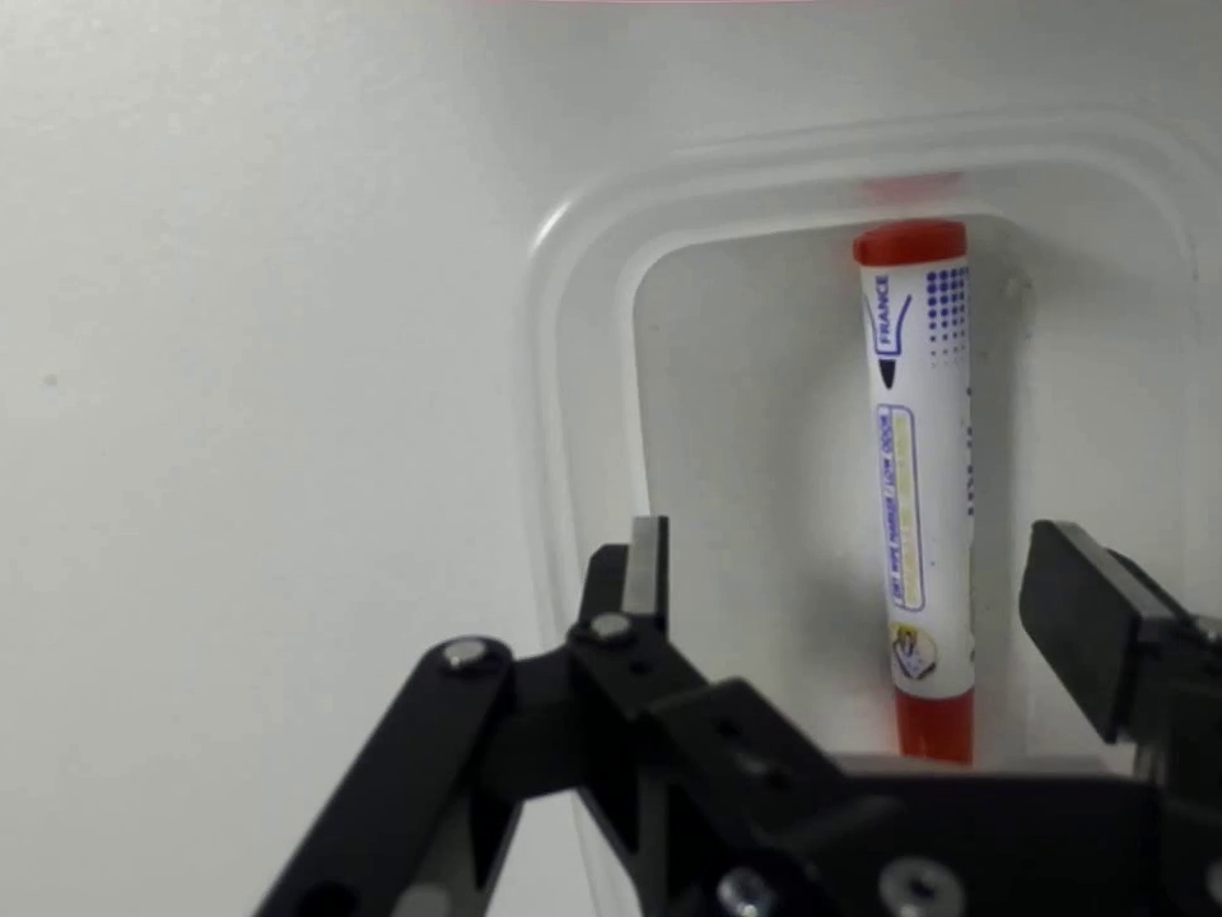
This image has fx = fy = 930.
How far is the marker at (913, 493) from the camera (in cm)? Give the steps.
Actual span ~ 1.8 cm
Opposite edges: (880, 496), (972, 488)
Apparent span = sqrt((972 - 880)**2 + (496 - 488)**2) = 92 px
Distance = focal length * actual span / apparent span = 930 * 1.8 / 92 = 18.2 cm
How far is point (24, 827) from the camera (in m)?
0.226
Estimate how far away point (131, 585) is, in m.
0.208
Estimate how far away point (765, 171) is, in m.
0.184
